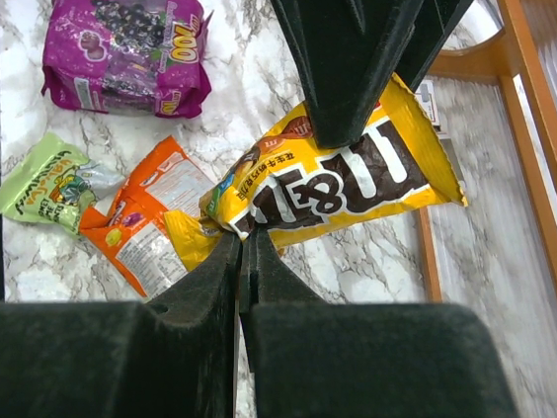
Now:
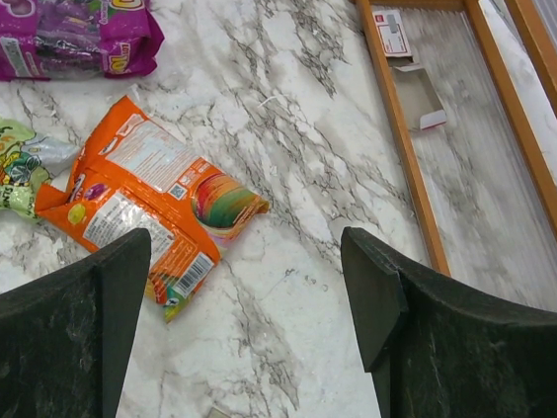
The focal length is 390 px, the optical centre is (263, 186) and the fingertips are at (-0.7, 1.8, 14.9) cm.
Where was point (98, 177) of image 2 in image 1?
[136, 206]
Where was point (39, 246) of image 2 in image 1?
[76, 259]
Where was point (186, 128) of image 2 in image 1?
[219, 170]
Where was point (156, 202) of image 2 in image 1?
[183, 236]
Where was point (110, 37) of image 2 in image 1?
[165, 84]
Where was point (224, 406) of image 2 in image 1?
out of view
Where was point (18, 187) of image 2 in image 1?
[68, 206]
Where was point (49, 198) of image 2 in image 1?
[93, 219]
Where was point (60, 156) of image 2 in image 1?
[107, 183]
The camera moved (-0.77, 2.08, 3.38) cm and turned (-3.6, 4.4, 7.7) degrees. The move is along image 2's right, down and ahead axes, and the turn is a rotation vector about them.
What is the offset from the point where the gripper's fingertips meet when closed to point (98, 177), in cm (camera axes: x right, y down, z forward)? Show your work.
Match in image 1: (136, 206)
Lens distortion: small
With the camera's turn undone = (136, 206) rotated by (3.6, -4.4, -7.7) degrees = (105, 201)
Shift in y = 201 - 177 = 24 px
Pixels from centre = 201 - 186 = 15 px
Depth = (focal length · move down - pixels from centre · move ahead) / shift = (390 · 2.08 - 15 · 3.38) / 24 = (811.2 - 50.7) / 24 = 760.5 / 24 = 31.7 cm
Right of the camera = (x - centre x) · depth / focal length = (98 - 263) · 31.7 / 390 = -13.4 cm
Down from the camera = (y - centre y) · depth / focal length = (177 - 186) · 31.7 / 390 = -0.7 cm
From the fingertips = (right, down, depth) - fingertips = (-13.4, -0.7, 31.7) - (-0.7, 1.8, 14.9) = (-12.7, -2.5, 16.8) cm
If I closed now, would that point be between the fingertips? no
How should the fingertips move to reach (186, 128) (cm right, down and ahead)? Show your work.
Match in image 1: (219, 170)
Lens distortion: small
With the camera's turn undone = (219, 170) rotated by (3.6, -4.4, -7.7) degrees = (185, 153)
Shift in y = 153 - 128 = 25 px
Pixels from centre = 153 - 186 = -33 px
Depth = (focal length · move down - pixels from centre · move ahead) / shift = (390 · 2.08 - (-33) · 3.38) / 25 = (811.2 - (-111.54)) / 25 = 922.74 / 25 = 36.9 cm
Right of the camera = (x - centre x) · depth / focal length = (186 - 263) · 36.9 / 390 = -7.3 cm
Down from the camera = (y - centre y) · depth / focal length = (128 - 186) · 36.9 / 390 = -5.5 cm
From the fingertips = (right, down, depth) - fingertips = (-7.3, -5.5, 36.9) - (-0.7, 1.8, 14.9) = (-6.6, -7.3, 22.0) cm
If I closed now, would that point be between the fingertips? no
